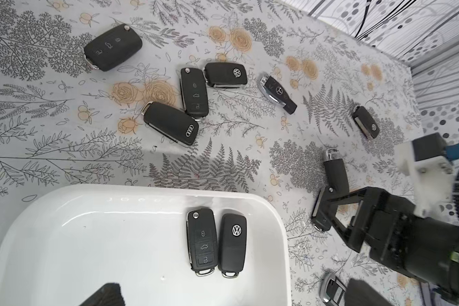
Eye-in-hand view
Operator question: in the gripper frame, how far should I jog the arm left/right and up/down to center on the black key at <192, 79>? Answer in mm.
Left by 49 mm, then up by 36 mm

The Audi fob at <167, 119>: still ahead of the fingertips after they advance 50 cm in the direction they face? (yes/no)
No

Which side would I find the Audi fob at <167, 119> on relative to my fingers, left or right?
Left

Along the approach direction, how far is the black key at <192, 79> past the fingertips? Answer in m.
0.262 m

